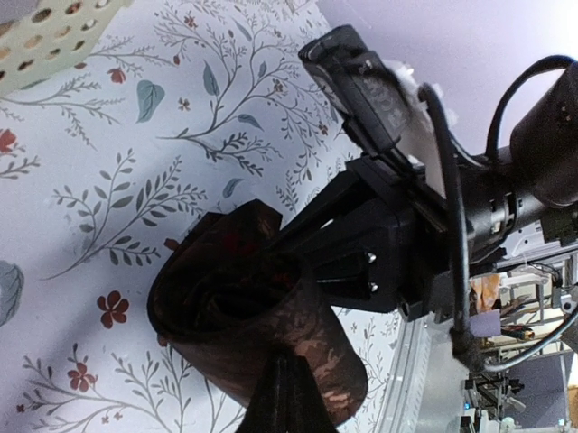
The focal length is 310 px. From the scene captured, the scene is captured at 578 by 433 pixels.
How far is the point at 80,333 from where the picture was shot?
0.11 m

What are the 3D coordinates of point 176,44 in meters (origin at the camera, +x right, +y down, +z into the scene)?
(-0.080, -0.123, 0.193)

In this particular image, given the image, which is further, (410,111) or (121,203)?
(121,203)

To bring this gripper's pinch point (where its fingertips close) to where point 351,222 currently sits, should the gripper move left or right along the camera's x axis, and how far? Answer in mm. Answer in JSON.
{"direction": "right", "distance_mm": 30}

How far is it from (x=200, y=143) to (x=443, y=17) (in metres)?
0.53

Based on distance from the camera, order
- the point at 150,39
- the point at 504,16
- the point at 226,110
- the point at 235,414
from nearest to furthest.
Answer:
the point at 235,414
the point at 150,39
the point at 226,110
the point at 504,16

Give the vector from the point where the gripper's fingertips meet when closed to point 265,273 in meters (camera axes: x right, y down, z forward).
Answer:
(-0.010, -0.024, 0.043)

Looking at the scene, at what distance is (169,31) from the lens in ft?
0.62

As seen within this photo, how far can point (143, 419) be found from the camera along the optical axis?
0.371ft

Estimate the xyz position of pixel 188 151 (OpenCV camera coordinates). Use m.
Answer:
(-0.060, -0.038, 0.181)

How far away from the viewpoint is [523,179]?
5.12 inches

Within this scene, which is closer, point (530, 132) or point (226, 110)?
point (530, 132)

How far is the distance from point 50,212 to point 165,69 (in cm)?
12.2

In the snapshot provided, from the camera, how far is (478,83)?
18.90 inches

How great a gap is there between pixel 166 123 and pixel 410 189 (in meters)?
0.14

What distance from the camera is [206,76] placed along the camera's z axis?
0.21 m

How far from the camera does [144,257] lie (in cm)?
14.2

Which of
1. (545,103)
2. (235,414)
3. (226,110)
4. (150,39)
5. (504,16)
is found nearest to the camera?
(545,103)

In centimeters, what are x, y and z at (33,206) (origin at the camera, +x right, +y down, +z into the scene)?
(-11.0, -0.3, 10.3)

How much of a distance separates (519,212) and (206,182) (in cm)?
18.9

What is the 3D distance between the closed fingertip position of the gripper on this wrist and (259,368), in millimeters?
10

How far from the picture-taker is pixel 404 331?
1.209 feet

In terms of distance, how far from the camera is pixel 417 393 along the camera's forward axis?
365 millimetres

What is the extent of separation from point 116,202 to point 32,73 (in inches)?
3.06

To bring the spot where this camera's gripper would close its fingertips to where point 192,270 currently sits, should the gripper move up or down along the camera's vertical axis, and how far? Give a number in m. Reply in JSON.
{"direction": "up", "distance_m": 0.022}

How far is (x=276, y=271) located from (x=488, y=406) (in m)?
3.45

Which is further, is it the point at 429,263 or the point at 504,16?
the point at 504,16
